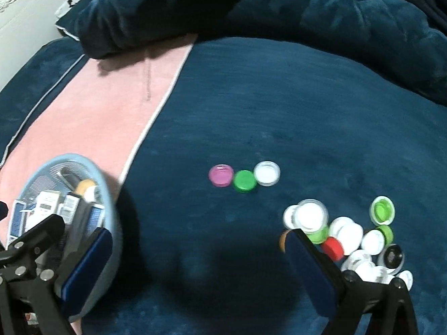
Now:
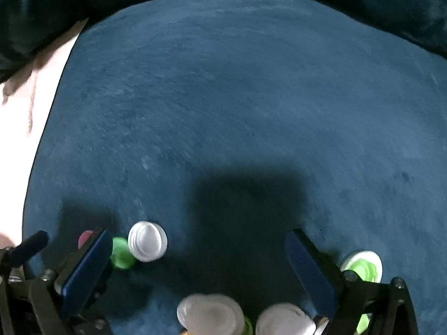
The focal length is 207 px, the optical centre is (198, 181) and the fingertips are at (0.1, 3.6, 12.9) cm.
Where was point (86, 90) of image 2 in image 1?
[210, 86]
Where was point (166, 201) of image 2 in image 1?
[279, 155]
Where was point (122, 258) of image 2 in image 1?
[246, 183]
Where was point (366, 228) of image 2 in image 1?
[383, 188]
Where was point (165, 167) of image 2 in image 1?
[277, 139]
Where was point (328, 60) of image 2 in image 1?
[371, 105]
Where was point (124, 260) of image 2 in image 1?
[247, 184]
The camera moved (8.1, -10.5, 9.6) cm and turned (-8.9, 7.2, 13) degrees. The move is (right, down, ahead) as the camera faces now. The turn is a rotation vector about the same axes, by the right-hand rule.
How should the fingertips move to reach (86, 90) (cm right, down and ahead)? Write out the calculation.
In image 1: (210, 86)
Lens distortion: too large to triangulate
Depth ≈ 21.7 cm
Right of the camera ≈ -14.2 cm
Down from the camera ≈ -11.5 cm
From the fingertips = (right, down, depth) − fingertips = (-14.2, -11.5, 21.7) − (0.1, 3.6, 12.9) = (-14.3, -15.1, 8.8) cm
Between the fingers? no
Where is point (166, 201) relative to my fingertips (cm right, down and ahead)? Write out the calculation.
In image 1: (279, 155)
Lens distortion: small
Without the rotation = (279, 155) rotated by (8.9, -7.2, -13) degrees = (241, 108)
Shift in y = 108 − 201 = -93 px
Pixels from centre = 108 − 181 = -73 px
Depth = (focal length × move down − pixels from centre × move ahead) ÷ shift = (207 × (-10.5) − (-73) × 9.6) ÷ (-93) = (-2173.5 − (-700.8)) ÷ (-93) = -1472.7 ÷ (-93) = 15.8 cm
Right of the camera = (x − centre x) × depth ÷ focal length = (166 − 198) × 15.8 ÷ 207 = -2.4 cm
Down from the camera = (y − centre y) × depth ÷ focal length = (201 − 181) × 15.8 ÷ 207 = 1.5 cm
From the fingertips = (right, down, depth) − fingertips = (-2.4, 1.5, 15.8) − (0.1, 3.6, 12.9) = (-2.5, -2.1, 2.9) cm
Between the fingers? no
